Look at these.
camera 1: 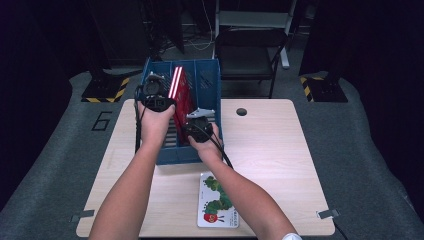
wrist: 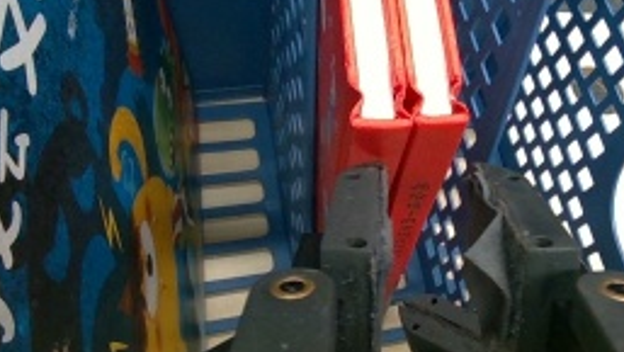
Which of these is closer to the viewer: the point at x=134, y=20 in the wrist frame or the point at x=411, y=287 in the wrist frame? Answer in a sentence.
I'd say the point at x=134, y=20 in the wrist frame.
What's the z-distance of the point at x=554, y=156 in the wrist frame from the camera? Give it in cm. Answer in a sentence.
It's roughly 34 cm from the lens.
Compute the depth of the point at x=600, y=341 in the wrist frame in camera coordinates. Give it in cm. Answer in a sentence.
Its depth is about 6 cm.
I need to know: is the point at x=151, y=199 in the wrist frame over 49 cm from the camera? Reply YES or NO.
NO.
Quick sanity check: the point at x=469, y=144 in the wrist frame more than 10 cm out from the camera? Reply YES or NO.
YES.
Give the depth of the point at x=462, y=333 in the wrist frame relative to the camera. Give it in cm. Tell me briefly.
Estimated at 18 cm.
